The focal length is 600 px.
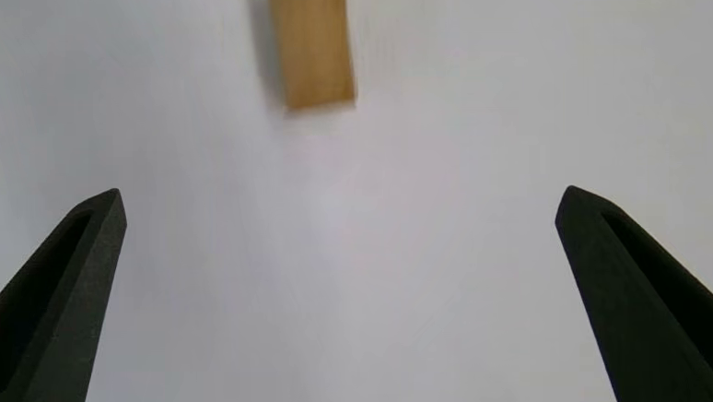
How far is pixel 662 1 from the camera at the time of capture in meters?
0.364

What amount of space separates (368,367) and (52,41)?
0.823 ft

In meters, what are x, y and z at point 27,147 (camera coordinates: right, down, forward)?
(-0.170, -0.028, 0.290)

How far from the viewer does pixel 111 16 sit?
0.291 m

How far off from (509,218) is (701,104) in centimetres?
13.3

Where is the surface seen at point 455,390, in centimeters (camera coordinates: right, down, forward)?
(6.1, 11.9, 37.5)

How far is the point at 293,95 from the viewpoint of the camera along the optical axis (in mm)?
286

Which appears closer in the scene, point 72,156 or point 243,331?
point 72,156

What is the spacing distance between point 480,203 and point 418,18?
0.359 feet

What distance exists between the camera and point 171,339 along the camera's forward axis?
324mm

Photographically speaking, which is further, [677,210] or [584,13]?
[677,210]

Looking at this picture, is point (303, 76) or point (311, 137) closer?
point (303, 76)

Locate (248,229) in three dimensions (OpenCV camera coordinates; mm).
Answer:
(-61, 16, 326)

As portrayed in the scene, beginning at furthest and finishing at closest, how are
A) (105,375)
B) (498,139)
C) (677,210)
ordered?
1. (677,210)
2. (498,139)
3. (105,375)

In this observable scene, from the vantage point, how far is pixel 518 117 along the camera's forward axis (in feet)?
1.163

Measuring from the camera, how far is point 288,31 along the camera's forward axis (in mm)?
277

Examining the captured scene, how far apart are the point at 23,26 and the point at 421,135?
0.215m

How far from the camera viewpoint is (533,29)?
1.143 feet

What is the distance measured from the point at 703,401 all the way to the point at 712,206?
1.165ft

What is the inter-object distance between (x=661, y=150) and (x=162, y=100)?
11.53 inches

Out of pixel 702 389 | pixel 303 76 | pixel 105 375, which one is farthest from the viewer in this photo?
pixel 105 375

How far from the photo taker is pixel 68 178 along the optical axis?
0.297 m

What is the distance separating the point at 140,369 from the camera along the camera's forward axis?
0.322 metres
